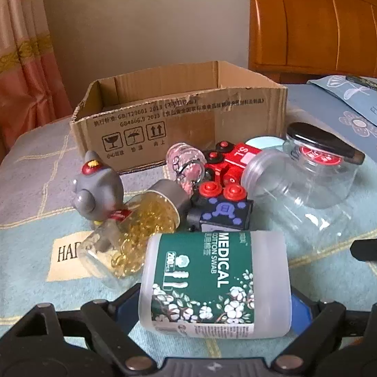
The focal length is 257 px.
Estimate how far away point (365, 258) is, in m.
0.18
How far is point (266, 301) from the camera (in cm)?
12.2
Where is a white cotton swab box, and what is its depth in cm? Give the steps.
Location: (214, 285)
Edges: (140, 287), (290, 284)
Span in pixels = sqrt((290 - 140)^2 + (287 - 284)^2) = 150 px
Physical span: about 7.8 cm
Distance = focal length * physical span / span in pixels = 257 * 7.8 / 150 = 13.4 cm
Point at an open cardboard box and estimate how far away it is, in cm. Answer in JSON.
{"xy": [179, 113], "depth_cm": 25.2}
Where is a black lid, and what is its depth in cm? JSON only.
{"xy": [320, 138], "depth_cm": 23.0}
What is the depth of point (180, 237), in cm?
14.7
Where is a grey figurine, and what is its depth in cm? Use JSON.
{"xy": [97, 192], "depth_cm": 17.0}
